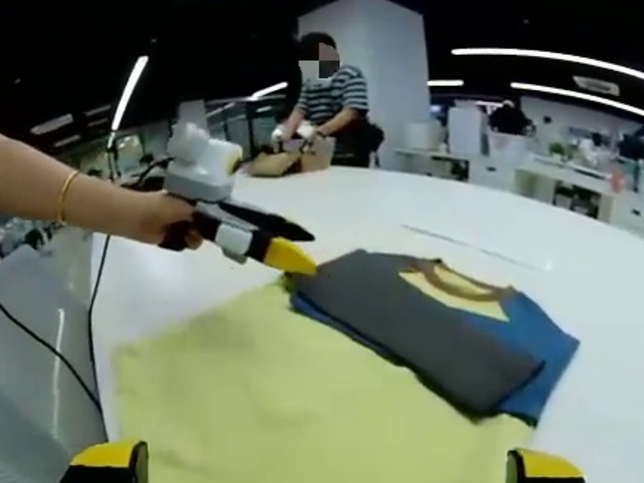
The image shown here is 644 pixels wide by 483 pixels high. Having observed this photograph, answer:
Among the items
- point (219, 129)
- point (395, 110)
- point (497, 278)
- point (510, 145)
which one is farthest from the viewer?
point (219, 129)

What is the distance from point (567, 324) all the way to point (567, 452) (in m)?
0.19

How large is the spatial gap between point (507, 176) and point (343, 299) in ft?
7.31

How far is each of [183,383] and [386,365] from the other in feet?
0.61

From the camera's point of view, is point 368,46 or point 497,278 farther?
point 368,46

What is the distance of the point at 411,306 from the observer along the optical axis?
1.086ft

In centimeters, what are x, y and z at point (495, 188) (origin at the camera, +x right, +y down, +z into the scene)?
(129.2, -45.8, 210.3)

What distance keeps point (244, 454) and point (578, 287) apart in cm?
48.2

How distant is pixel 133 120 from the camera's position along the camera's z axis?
439.0 cm

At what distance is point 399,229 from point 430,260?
16.1 cm

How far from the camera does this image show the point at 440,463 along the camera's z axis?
0.15 metres

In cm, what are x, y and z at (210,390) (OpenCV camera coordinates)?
(-9.7, 12.4, 23.5)

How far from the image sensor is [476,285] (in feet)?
1.21

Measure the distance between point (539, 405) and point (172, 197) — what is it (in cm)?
38.3

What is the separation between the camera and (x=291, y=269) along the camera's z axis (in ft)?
0.98

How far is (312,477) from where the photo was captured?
0.510 ft

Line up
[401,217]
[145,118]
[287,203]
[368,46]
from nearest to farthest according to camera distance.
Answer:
[401,217] → [287,203] → [368,46] → [145,118]

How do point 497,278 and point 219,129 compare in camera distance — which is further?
point 219,129

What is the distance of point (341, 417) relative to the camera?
0.665 ft

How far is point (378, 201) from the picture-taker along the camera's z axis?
0.82 meters

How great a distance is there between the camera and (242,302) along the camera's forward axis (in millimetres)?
376

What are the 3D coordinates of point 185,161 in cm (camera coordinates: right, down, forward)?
(-13.5, -8.5, 28.9)

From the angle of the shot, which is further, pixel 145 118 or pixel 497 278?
pixel 145 118
